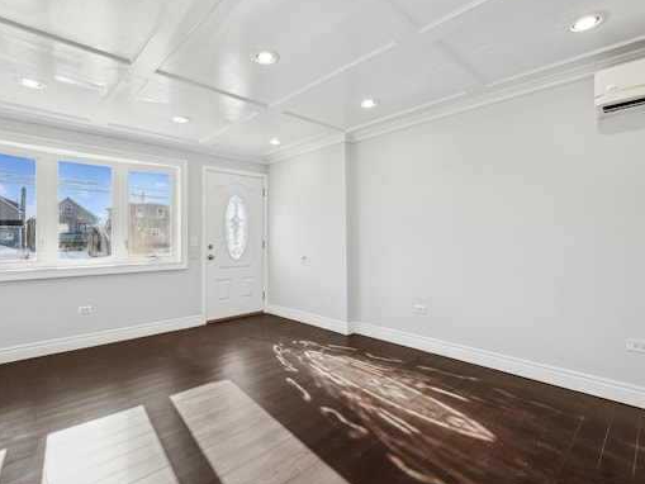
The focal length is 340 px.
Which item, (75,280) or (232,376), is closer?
(232,376)

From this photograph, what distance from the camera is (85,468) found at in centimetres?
197

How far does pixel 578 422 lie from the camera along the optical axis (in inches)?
95.4

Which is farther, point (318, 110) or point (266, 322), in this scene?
point (266, 322)

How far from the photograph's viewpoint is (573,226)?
288 centimetres

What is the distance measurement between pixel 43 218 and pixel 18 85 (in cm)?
157

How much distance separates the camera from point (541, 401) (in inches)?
108

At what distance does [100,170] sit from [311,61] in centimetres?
334

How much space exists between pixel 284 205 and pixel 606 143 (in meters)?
4.04

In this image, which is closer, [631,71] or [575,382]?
[631,71]

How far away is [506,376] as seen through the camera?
3193 millimetres

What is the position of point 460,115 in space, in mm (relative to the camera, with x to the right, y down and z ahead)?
(1457, -1338, 3519)

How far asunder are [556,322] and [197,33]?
365cm

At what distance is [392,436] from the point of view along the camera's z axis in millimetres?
2286

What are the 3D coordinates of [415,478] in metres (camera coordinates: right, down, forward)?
(0.51, 1.30, 1.90)

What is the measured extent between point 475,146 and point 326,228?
2.20 meters

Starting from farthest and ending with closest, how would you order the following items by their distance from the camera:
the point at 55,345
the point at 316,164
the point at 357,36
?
the point at 316,164 → the point at 55,345 → the point at 357,36

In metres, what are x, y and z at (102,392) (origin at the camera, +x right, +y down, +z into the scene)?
(-1.89, 1.28, 2.92)

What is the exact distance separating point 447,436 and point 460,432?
0.11 metres

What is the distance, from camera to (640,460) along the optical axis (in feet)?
6.70

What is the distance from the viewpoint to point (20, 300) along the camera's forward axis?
3681 mm

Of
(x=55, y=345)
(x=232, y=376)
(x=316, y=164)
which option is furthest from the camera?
(x=316, y=164)

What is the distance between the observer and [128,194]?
4516mm
